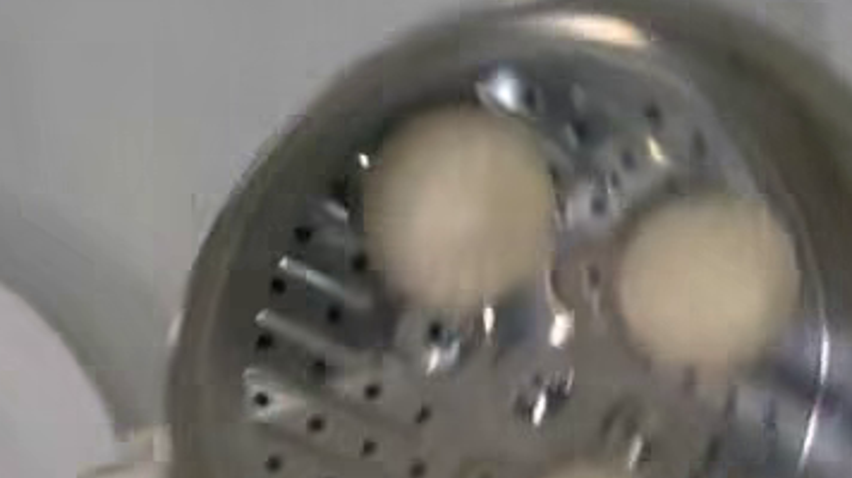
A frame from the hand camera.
To grasp the baozi near [460, 206], the gripper must open about 0.073 meters.
